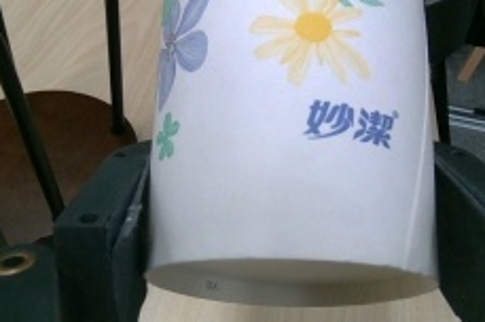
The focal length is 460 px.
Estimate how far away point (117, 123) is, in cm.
26.1
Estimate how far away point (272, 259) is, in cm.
6.2
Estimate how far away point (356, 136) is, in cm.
6.4
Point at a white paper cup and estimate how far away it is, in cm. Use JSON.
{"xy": [293, 181], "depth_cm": 6.2}
